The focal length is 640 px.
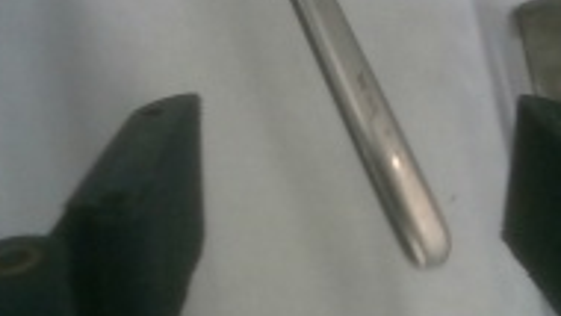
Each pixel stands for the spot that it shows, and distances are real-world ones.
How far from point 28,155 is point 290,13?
9.0 cm

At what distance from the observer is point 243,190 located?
0.584 feet

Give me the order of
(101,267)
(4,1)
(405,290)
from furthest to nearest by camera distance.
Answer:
(405,290), (4,1), (101,267)

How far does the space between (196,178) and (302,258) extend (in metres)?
0.094

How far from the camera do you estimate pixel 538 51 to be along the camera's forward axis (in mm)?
256

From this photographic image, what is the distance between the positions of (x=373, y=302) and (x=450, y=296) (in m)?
0.035

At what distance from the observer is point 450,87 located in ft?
0.771

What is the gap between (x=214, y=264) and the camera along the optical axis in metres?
0.169

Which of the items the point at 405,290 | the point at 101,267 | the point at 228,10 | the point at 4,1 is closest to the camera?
the point at 101,267

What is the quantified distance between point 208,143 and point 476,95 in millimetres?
119

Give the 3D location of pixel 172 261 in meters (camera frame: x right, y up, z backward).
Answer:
(-0.013, -0.013, -0.081)

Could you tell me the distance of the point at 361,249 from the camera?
0.650 feet

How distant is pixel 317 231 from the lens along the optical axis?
19.0cm

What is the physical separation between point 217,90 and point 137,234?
11.3 centimetres

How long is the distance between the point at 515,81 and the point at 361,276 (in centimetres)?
11.6

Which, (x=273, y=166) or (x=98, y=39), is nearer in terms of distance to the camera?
(x=98, y=39)

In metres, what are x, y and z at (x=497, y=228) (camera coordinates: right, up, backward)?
(0.080, -0.026, -0.236)

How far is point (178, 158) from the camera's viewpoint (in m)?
0.086

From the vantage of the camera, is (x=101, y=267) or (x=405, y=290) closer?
(x=101, y=267)

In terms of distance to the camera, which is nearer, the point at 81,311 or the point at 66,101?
the point at 81,311

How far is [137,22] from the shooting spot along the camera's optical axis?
0.167 meters

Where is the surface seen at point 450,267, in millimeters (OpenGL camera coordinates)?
(57, -37, -219)

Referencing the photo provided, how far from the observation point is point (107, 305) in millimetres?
70
